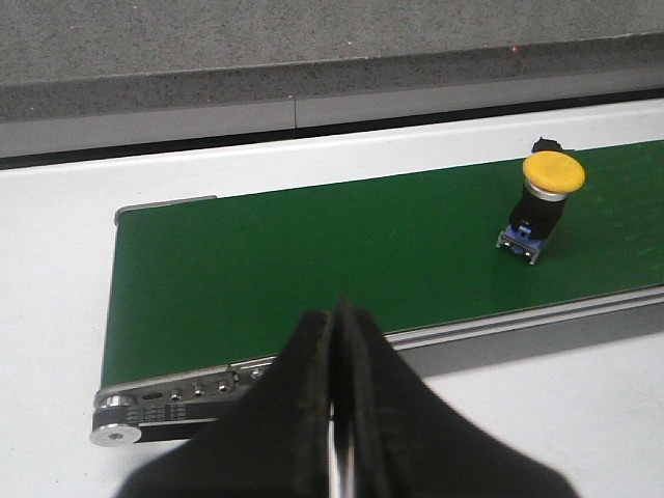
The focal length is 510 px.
Compare the depth of point 47,142 and point 92,307; which is closer to the camera?
=> point 92,307
Camera-wise, point 142,246 or point 2,210, which is closer?
=> point 142,246
between point 541,339 and point 560,309 which is further from camera
=> point 541,339
Check whether the distance from the camera to point 392,145 exceeds 20 centimeters. Return a boolean.
=> True
Straight-line distance, point 541,339 to point 92,307? Measure in cm. Number only.
=> 36.1
